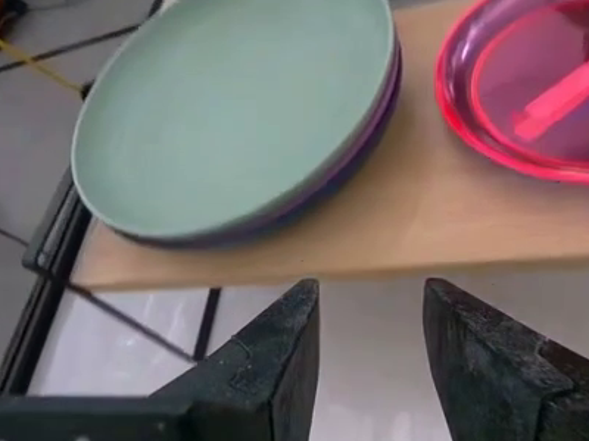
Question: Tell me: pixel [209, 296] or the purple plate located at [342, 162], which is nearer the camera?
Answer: purple plate located at [342, 162]

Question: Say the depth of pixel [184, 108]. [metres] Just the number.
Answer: 0.320

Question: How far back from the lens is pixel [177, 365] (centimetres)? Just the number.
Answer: 42.3

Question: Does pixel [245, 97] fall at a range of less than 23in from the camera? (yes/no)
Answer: yes

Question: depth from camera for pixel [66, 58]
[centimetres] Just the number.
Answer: 286.6

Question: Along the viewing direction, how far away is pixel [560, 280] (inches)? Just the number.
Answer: 13.1

